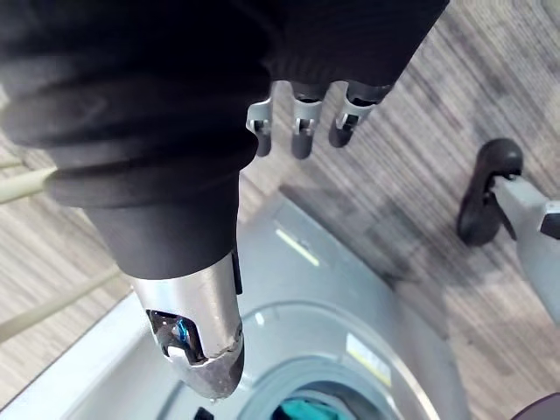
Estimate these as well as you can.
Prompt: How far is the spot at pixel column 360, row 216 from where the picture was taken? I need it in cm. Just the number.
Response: 54.1

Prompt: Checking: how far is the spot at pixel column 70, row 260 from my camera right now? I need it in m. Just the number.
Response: 0.885

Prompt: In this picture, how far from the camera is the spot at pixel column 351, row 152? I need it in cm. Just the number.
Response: 49.3

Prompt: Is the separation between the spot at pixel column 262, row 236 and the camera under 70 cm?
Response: yes

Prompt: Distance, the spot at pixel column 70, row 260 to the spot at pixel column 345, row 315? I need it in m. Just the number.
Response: 0.936

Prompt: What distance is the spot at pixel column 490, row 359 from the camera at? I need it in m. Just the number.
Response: 0.609

